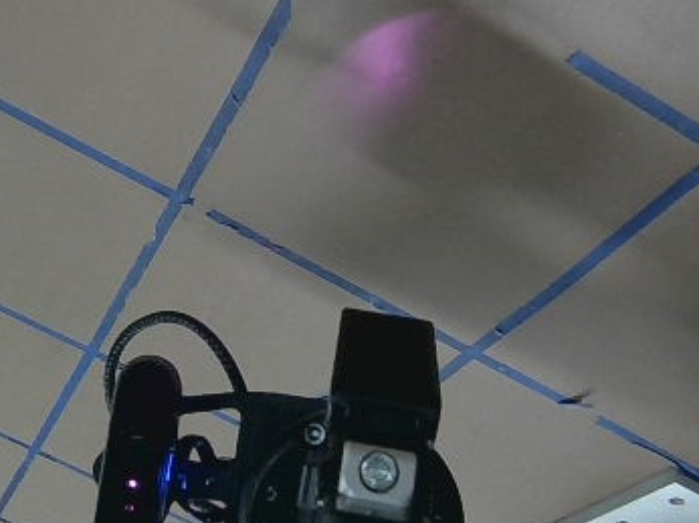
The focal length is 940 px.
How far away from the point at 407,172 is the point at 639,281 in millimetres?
161

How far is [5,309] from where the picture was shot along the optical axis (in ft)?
2.594

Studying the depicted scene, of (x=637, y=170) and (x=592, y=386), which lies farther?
(x=592, y=386)

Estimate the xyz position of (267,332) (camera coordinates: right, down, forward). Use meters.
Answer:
(-0.064, 0.055, 0.726)

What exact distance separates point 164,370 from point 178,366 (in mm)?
461

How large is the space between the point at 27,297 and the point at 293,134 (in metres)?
0.324

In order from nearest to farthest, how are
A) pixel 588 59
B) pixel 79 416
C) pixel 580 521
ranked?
pixel 588 59, pixel 580 521, pixel 79 416

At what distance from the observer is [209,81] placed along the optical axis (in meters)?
0.556

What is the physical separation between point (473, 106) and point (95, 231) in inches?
11.98

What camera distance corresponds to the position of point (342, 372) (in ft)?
0.860

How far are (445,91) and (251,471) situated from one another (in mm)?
282

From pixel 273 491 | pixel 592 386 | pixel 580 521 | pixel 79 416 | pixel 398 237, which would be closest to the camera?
pixel 273 491

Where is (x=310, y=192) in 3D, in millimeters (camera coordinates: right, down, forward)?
(-25, -44, 604)

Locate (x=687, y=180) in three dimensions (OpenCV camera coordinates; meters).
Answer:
(0.185, -0.044, 0.534)

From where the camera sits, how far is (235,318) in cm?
72.2

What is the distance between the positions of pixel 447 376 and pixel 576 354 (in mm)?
100

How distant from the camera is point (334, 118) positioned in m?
0.555

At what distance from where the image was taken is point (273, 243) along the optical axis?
2.127ft

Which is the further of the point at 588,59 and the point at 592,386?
the point at 592,386

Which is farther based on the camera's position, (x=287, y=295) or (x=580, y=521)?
(x=580, y=521)

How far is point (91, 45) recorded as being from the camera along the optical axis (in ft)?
1.818

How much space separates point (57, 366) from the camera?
839 millimetres

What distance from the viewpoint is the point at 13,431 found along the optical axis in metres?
0.960
